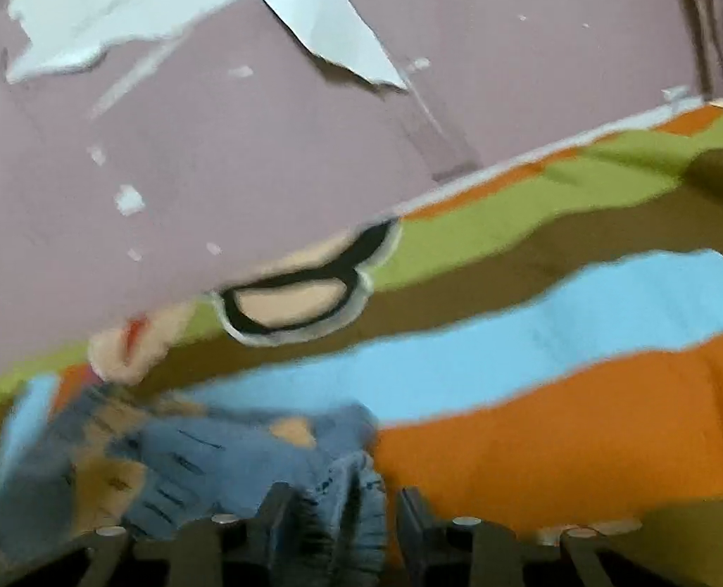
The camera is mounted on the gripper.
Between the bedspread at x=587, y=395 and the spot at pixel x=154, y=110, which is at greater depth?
spot at pixel x=154, y=110
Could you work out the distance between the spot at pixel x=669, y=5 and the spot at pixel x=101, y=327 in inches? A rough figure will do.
28
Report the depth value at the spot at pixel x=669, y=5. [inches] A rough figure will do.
17
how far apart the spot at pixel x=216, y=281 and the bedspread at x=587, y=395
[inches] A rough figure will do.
16
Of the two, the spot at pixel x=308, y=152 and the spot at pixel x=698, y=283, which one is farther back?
spot at pixel x=308, y=152
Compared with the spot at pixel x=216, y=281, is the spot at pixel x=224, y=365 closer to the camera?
Yes
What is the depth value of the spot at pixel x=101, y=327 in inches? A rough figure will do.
21
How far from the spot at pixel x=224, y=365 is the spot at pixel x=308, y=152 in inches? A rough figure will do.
9
